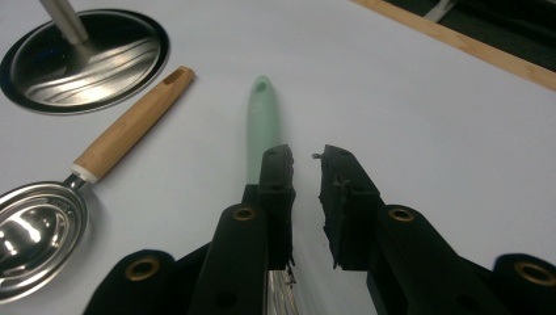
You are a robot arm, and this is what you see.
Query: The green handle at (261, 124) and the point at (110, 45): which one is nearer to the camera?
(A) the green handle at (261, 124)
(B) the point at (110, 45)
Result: A
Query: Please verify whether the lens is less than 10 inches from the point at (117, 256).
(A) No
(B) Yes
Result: B
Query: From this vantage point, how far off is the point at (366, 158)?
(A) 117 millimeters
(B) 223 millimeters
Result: B
